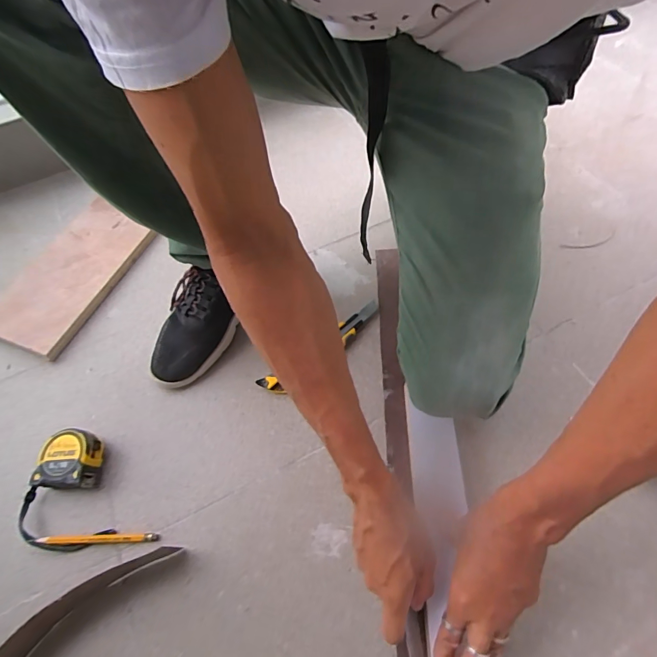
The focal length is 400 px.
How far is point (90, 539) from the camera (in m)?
0.44
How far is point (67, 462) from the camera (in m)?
0.46
